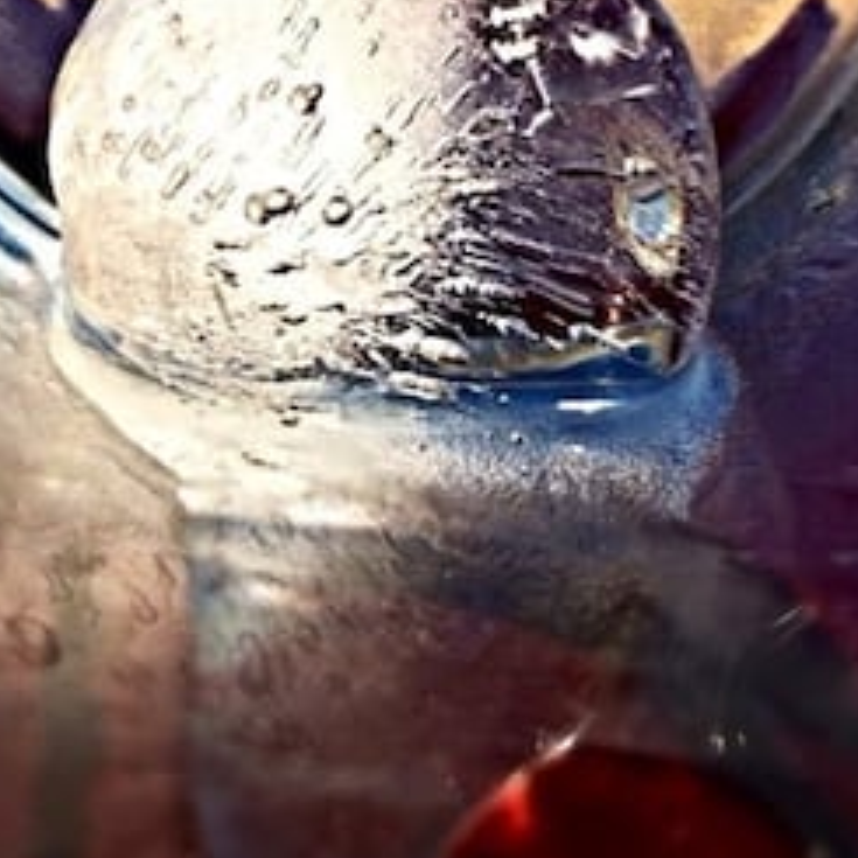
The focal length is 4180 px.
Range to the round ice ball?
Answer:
7.3 in
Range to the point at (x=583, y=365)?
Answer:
7.4 in
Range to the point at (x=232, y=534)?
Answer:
6.4 in
